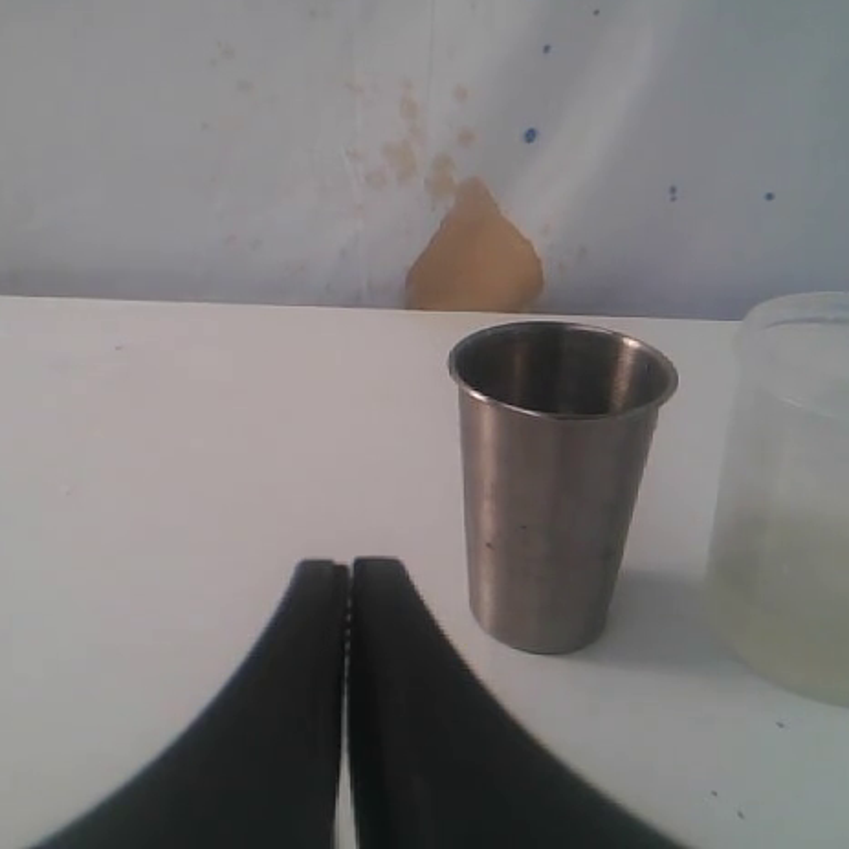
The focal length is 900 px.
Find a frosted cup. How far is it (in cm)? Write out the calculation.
Position in the image: (815, 578)
Endpoints: (814, 294), (814, 695)
Size in the image = 695 - 294 = 401 px
Real size ~ 16.2 cm
Depth = focal length * real size / size in the image = 900 * 16.2 / 401 = 36.4 cm
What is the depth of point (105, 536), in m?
0.462
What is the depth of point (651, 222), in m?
0.721
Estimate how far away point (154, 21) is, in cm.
68.6
